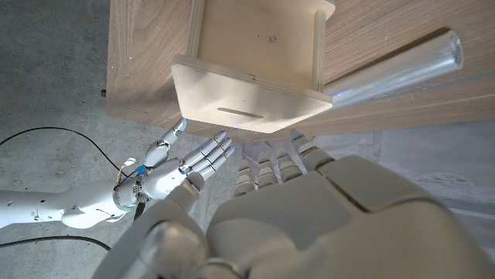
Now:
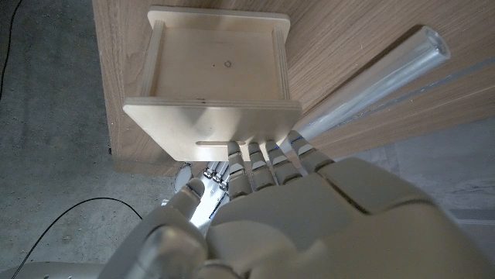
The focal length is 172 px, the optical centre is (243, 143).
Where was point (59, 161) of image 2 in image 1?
[45, 95]
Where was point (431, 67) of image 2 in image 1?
[443, 73]
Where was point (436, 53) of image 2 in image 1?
[451, 61]
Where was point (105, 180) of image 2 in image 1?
[96, 122]
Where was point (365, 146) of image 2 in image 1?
[356, 129]
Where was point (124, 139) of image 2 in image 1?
[122, 85]
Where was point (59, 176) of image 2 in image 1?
[47, 111]
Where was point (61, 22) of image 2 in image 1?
out of view
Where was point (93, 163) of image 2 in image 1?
[83, 102]
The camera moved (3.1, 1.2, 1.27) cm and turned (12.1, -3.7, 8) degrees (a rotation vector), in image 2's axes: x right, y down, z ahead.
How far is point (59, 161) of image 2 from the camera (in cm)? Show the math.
Match in image 1: (45, 95)
Lens distortion: small
Without the rotation = (45, 95) rotated by (-12.1, 3.7, -8) degrees = (70, 159)
Parallax in x = 70 - 59 = 11 px
Pixels from centre = 70 - 243 = -173 px
Depth = (focal length * move right - pixels from centre * move ahead) / parallax = (172 * 3.1 - (-173) * 1.27) / 11 = (533.2 - (-219.71)) / 11 = 752.91 / 11 = 68.4 cm
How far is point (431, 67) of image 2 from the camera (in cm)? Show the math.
Match in image 1: (443, 73)
Lens distortion: small, but non-square pixels can throw off triangulation
Depth by eye ≈ 19.8 cm
